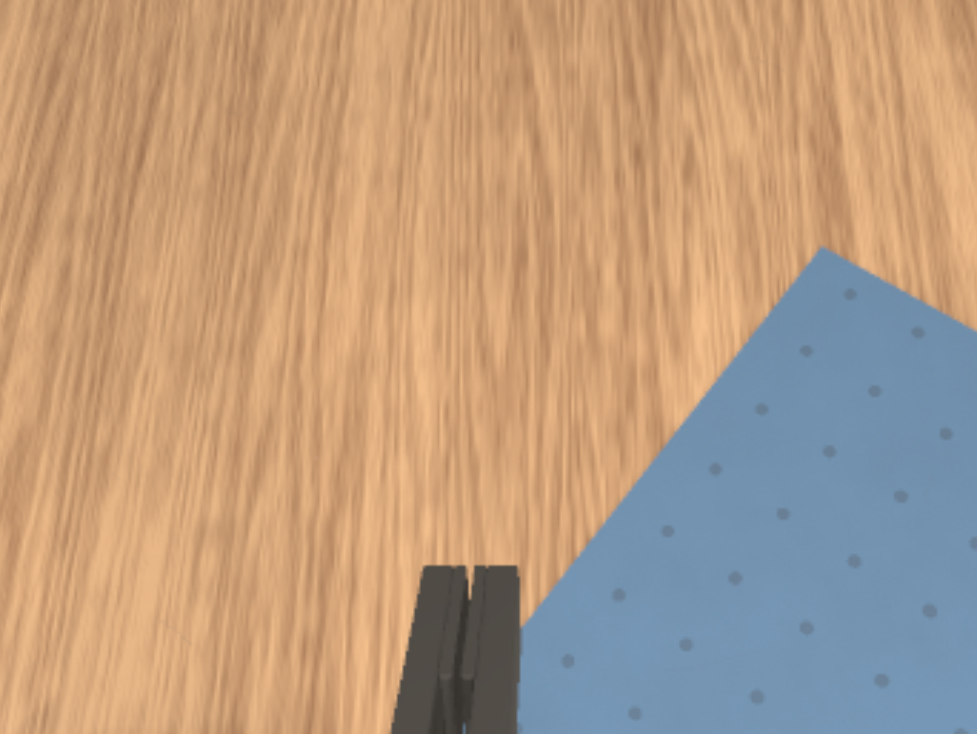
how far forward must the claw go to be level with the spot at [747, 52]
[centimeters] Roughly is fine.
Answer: 37
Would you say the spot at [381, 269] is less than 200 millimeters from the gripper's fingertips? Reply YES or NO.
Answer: NO
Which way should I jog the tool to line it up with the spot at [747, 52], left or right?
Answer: right
